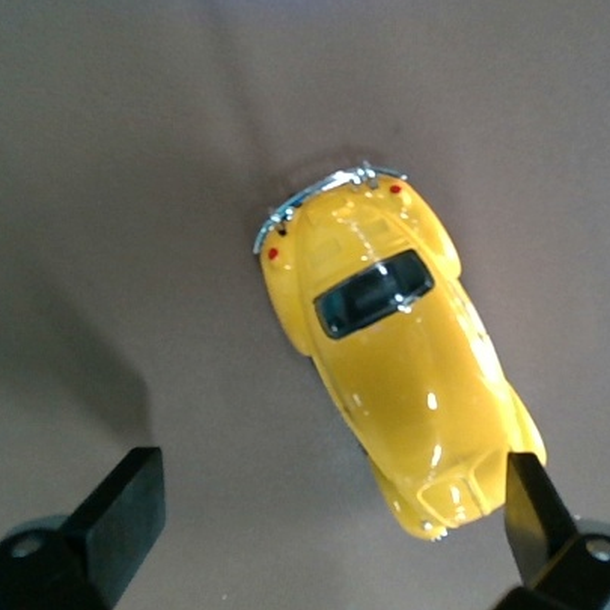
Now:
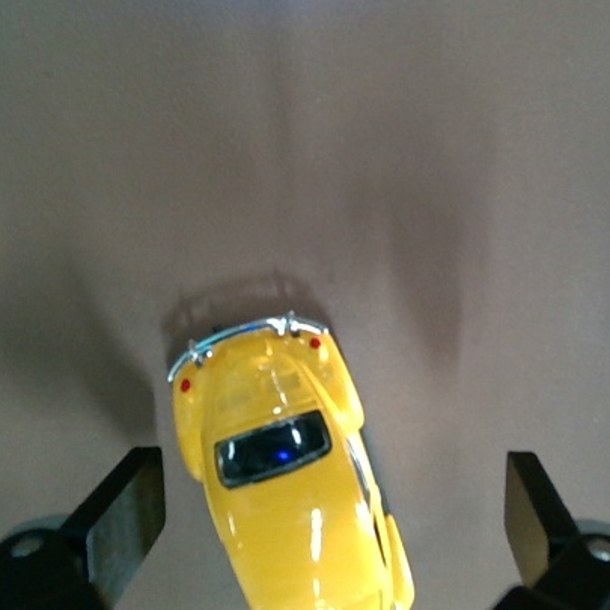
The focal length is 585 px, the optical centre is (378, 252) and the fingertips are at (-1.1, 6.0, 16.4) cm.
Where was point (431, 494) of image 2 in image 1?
[543, 354]
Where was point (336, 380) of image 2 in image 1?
[425, 224]
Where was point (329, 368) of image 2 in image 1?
[415, 212]
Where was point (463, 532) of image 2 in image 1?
[584, 392]
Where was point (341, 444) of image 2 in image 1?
[443, 282]
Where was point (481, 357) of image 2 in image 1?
[569, 194]
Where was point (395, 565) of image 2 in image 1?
[522, 418]
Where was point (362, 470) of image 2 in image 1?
[469, 313]
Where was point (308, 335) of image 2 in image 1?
[386, 182]
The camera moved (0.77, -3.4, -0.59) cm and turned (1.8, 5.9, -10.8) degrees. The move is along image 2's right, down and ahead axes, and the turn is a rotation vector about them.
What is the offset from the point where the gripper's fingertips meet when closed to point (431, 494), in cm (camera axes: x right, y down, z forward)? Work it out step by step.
Same point in image 1: (543, 354)
Lens distortion: small
With the camera's turn undone = (543, 354) rotated by (-1.8, -5.9, 10.8) degrees = (458, 394)
Disparity in y = 394 - 494 = -100 px
Pixels from centre = 394 - 252 = 142 px
Depth = (focal length * move down - pixels from centre * move ahead) / disparity = (585 * (-3.4) - 142 * (-0.59)) / (-100) = (-1989 - (-83.78)) / (-100) = -1905.22 / (-100) = 19.1 cm
Right of the camera = (x - centre x) * depth / focal length = (431 - 378) * 19.1 / 585 = 1.7 cm
Down from the camera = (y - centre y) * depth / focal length = (494 - 252) * 19.1 / 585 = 7.9 cm
From the fingertips = (right, down, depth) - fingertips = (1.7, 7.9, 19.1) - (-1.1, 6.0, 16.4) = (2.8, 1.9, 2.7) cm
If I closed now, would that point be between the fingertips? no
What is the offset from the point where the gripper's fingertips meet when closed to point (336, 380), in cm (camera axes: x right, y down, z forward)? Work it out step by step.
Same point in image 1: (425, 224)
Lens distortion: small
With the camera's turn undone = (425, 224) rotated by (-1.8, -5.9, 10.8) degrees = (368, 246)
Disparity in y = 246 - 380 = -134 px
Pixels from centre = 246 - 252 = -6 px
Depth = (focal length * move down - pixels from centre * move ahead) / disparity = (585 * (-3.4) - (-6) * (-0.59)) / (-134) = (-1989 - 3.54) / (-134) = -1992.54 / (-134) = 14.9 cm
Right of the camera = (x - centre x) * depth / focal length = (336 - 378) * 14.9 / 585 = -1.1 cm
Down from the camera = (y - centre y) * depth / focal length = (380 - 252) * 14.9 / 585 = 3.3 cm
From the fingertips = (right, down, depth) - fingertips = (-1.1, 3.3, 14.9) - (-1.1, 6.0, 16.4) = (0.0, -2.7, -1.5) cm
If I closed now, would that point be between the fingertips? no
